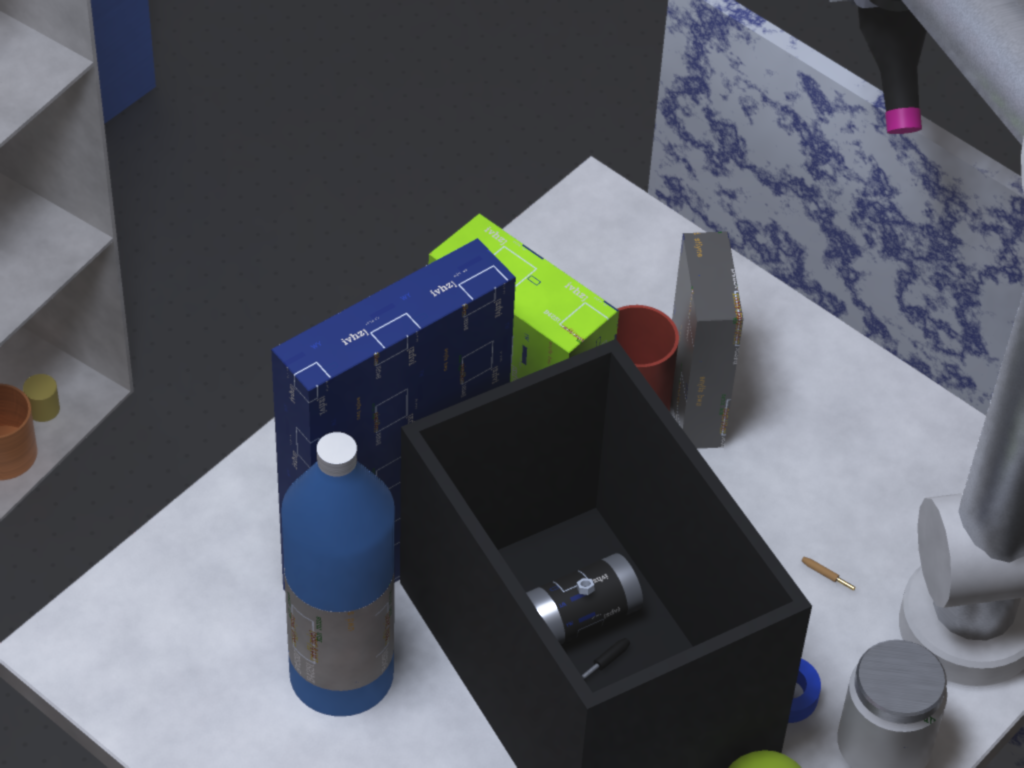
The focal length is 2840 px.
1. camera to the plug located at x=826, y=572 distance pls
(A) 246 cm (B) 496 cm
A
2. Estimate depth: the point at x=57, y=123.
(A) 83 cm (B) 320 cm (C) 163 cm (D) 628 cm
B
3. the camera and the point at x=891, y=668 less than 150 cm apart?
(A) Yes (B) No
B
